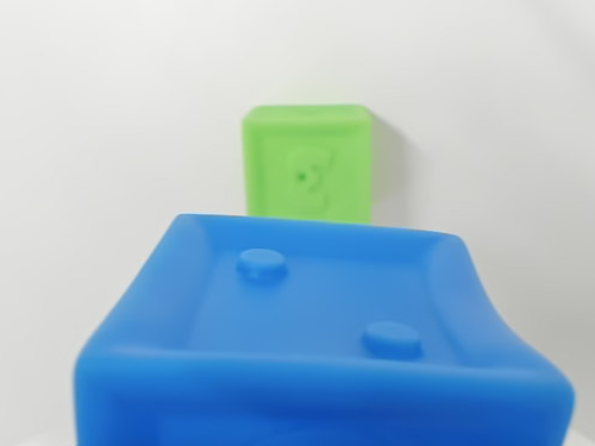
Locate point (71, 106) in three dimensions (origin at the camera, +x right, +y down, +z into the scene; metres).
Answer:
(-0.108, -0.056, 0.296)

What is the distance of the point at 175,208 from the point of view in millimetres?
309

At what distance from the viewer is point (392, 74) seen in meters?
0.286

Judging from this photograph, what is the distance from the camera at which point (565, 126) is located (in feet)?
0.955

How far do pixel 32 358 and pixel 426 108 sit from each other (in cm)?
24.6

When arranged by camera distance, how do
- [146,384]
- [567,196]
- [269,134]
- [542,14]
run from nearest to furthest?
[146,384]
[269,134]
[542,14]
[567,196]

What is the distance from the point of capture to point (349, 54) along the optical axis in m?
0.284

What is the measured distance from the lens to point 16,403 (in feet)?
1.126

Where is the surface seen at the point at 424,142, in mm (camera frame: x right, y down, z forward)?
(63, -40, 295)

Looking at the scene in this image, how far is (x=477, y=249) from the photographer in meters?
0.310

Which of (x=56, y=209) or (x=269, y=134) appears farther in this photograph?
(x=56, y=209)

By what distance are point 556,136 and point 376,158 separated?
0.089 meters

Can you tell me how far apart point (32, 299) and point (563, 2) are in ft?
0.991

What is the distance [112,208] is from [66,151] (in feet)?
0.115

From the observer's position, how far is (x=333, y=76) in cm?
28.7

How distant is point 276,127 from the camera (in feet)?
0.801

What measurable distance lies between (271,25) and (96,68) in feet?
0.279

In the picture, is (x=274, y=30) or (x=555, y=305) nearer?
(x=274, y=30)

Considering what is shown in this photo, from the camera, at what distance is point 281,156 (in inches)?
9.76

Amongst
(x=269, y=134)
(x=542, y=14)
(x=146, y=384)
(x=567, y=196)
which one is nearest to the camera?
(x=146, y=384)

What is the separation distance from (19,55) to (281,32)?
12.3 cm

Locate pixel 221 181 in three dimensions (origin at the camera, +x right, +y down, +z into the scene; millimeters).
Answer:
(-38, -21, 304)
